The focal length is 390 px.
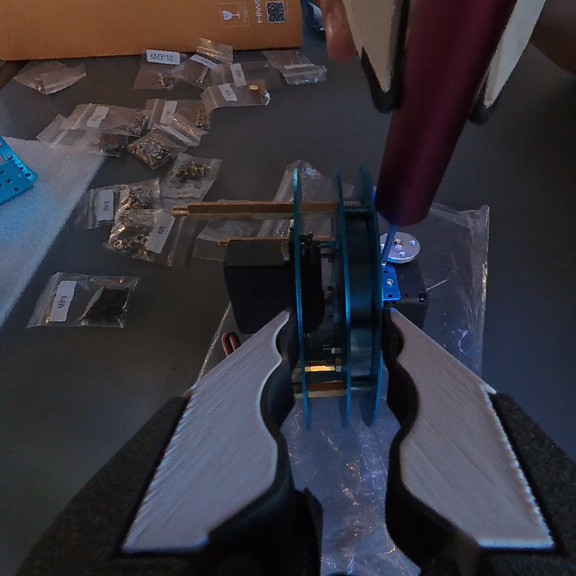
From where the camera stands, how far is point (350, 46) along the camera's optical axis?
150 millimetres

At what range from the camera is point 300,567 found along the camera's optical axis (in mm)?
168

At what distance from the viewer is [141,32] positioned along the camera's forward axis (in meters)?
0.436

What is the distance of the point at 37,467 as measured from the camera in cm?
21.9

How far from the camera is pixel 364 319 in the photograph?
13.9cm

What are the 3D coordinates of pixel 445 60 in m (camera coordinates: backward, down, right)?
(-0.095, -0.050, 0.037)

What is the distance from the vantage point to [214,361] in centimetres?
24.6

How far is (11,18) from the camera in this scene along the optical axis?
0.429m

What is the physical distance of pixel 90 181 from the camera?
0.351 meters

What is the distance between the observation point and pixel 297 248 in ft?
0.474

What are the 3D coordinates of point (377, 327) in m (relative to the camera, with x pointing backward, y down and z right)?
(-0.134, 0.015, 0.032)

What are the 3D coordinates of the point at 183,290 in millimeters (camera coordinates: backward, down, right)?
(-280, 7, -67)
